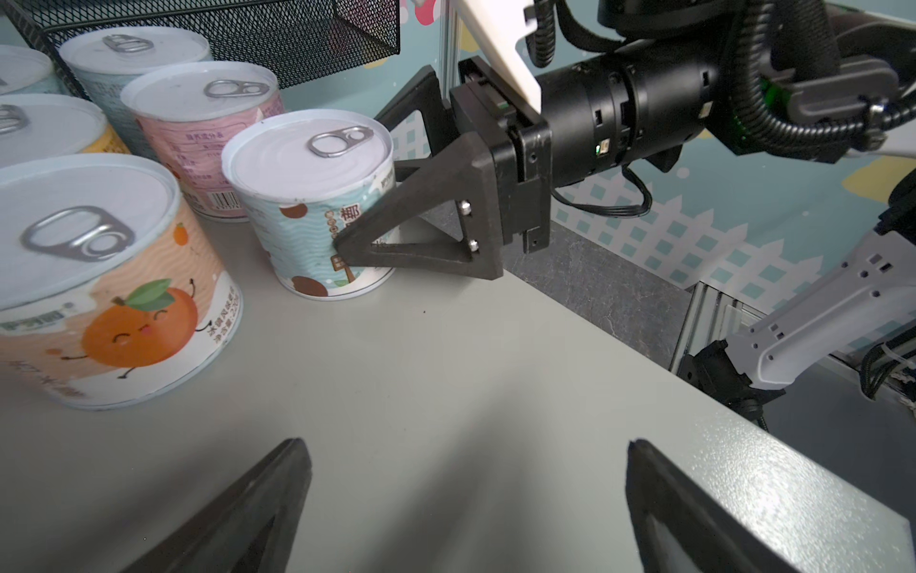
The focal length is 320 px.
- Compute the displacement from the fingertips to the white-lidded can seen at [310, 164] in the end-effector frame. In m, please.
= left: 0.068, up: 0.065, forward: 0.090
- Tell me how much farther the gripper must advance to line up with the lid seen at [202, 90]. In m, please.
= 0.145
- What left/right and up/down correction puts the lid seen at [202, 90] dead ahead of the jaws? In m, please.
= left: 0.146, up: 0.095
